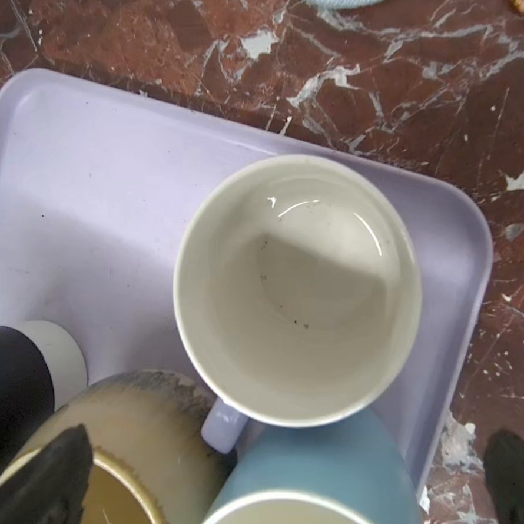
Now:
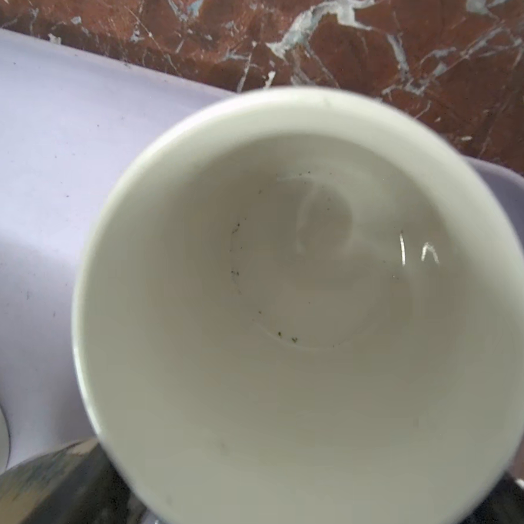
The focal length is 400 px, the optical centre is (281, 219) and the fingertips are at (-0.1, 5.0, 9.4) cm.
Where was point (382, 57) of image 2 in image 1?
[366, 107]
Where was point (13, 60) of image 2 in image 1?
[115, 107]
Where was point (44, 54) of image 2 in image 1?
[138, 104]
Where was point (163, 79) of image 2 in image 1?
[216, 121]
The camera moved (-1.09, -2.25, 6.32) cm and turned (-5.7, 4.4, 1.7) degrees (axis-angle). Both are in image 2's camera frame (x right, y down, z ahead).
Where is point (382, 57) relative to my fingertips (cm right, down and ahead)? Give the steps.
Match in image 1: (366, 107)
Lens distortion: small
Without the rotation = (366, 107) rotated by (5.7, -4.4, -1.7) degrees = (333, 62)
Shift in x = 333 − 382 = -49 px
Pixels from centre = 333 − 281 = 52 px
Depth = (focal length × move right − pixels from centre × move ahead) ÷ shift = (400 × (-1.09) − 52 × 6.32) ÷ (-49) = (-436 − 328.64) ÷ (-49) = -764.64 ÷ (-49) = 15.6 cm
Right of the camera ≈ 4.0 cm
Down from the camera ≈ -6.0 cm
From the fingertips = (right, down, depth) − fingertips = (4.0, -6.0, 15.6) − (-0.1, 5.0, 9.4) = (4.1, -11.0, 6.2) cm
Between the fingers? no
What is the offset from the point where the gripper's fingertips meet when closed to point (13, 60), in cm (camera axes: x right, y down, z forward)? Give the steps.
Match in image 1: (115, 107)
Lens distortion: small
Without the rotation = (115, 107) rotated by (5.7, -4.4, -1.7) degrees = (67, 63)
Shift in x = 67 − 13 = 54 px
Pixels from centre = 67 − 281 = -214 px
Depth = (focal length × move right − pixels from centre × move ahead) ÷ shift = (400 × (-1.09) − (-214) × 6.32) ÷ 54 = (-436 − (-1352.48)) ÷ 54 = 916.48 ÷ 54 = 17.0 cm
Right of the camera ≈ -11.4 cm
Down from the camera ≈ -6.3 cm
From the fingertips = (right, down, depth) − fingertips = (-11.4, -6.3, 17.0) − (-0.1, 5.0, 9.4) = (-11.3, -11.3, 7.6) cm
Between the fingers? no
